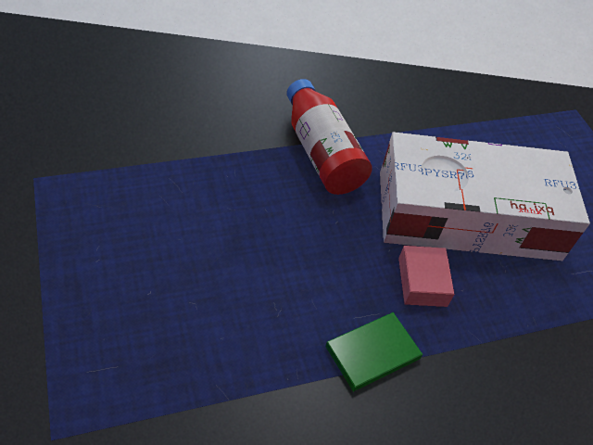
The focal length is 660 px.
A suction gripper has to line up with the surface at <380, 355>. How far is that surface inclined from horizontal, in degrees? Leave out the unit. 0
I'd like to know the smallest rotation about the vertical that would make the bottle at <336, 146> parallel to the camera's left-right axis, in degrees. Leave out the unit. 69
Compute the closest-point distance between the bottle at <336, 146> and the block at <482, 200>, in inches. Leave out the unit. 0.6
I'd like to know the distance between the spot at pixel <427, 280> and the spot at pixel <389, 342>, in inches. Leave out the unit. 2.7
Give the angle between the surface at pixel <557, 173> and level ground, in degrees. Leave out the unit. 0
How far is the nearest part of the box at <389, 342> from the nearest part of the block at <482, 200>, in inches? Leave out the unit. 3.3
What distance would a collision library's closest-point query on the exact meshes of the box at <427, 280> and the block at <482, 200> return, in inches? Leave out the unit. 0.6
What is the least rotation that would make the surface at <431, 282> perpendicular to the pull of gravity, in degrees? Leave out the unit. 0
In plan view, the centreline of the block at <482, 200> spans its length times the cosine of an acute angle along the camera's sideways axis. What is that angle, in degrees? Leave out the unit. 2
